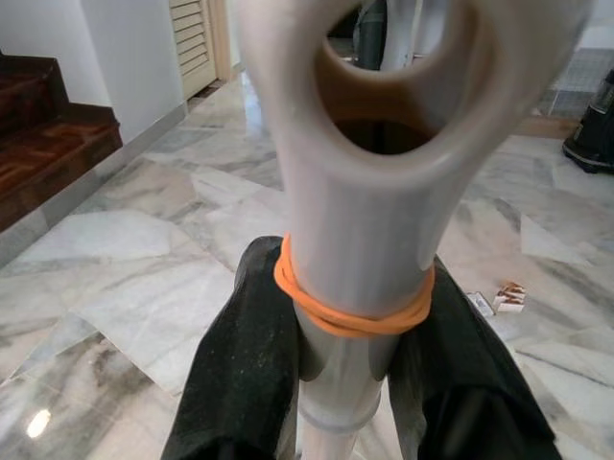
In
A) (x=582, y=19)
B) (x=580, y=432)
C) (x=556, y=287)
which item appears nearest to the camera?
(x=582, y=19)

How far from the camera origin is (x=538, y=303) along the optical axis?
3.609 feet

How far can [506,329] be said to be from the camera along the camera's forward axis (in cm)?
102.2

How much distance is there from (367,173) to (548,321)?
3.947ft

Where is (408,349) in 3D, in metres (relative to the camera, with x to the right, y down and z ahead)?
(0.019, 0.023, 0.074)

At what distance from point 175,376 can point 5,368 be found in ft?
1.313

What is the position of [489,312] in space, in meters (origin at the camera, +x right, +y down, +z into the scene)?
(0.478, 0.232, 1.035)

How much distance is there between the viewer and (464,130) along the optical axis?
0.061 meters

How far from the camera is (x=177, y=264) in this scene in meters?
1.203

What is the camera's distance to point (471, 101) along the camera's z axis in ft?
0.198

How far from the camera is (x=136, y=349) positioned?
95.6 centimetres

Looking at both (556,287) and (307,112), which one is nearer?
(307,112)

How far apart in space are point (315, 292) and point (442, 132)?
33 millimetres

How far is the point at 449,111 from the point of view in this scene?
64 millimetres

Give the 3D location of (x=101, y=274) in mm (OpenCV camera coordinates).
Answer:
(-627, 146, 1163)

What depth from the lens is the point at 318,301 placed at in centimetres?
6.1

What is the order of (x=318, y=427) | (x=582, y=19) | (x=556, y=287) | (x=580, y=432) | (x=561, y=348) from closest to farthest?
(x=582, y=19)
(x=318, y=427)
(x=580, y=432)
(x=561, y=348)
(x=556, y=287)

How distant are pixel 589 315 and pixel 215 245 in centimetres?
111.8

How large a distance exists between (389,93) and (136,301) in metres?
1.148

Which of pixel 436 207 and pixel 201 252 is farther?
pixel 201 252

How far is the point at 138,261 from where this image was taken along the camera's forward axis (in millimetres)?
1217
